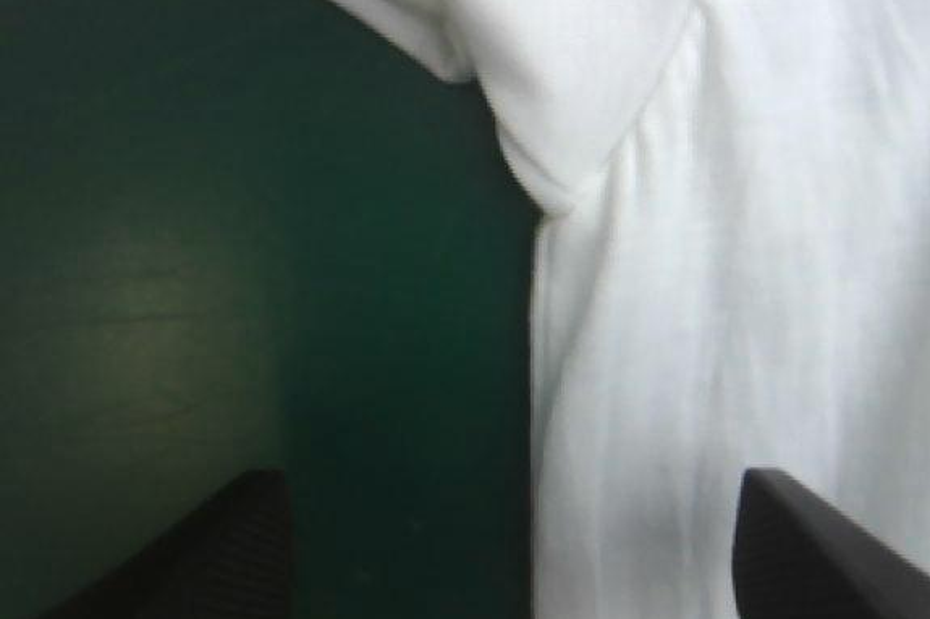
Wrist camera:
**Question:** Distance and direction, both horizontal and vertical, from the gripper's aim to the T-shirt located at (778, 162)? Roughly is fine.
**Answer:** 43 mm right, then 49 mm up

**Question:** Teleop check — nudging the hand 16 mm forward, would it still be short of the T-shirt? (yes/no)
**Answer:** yes

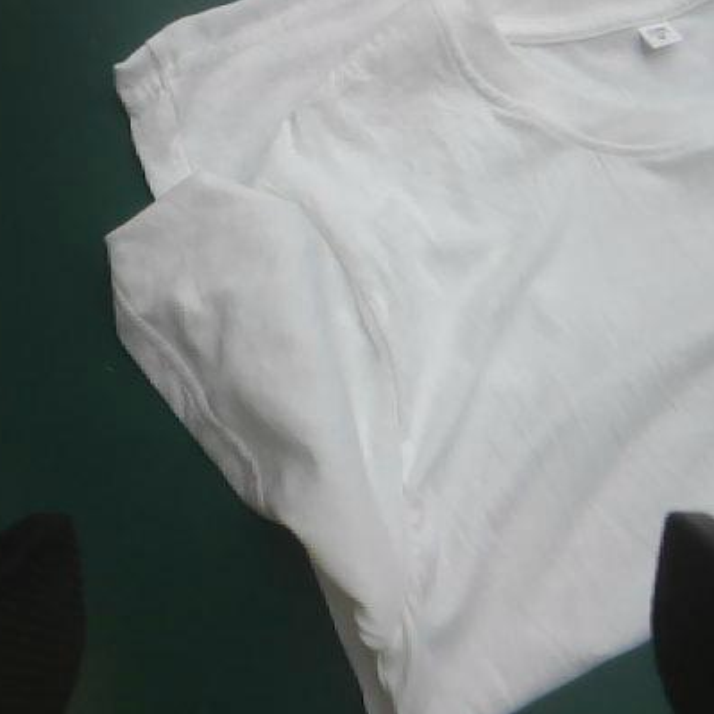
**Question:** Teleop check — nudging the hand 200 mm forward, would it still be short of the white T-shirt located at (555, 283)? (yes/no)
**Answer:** yes

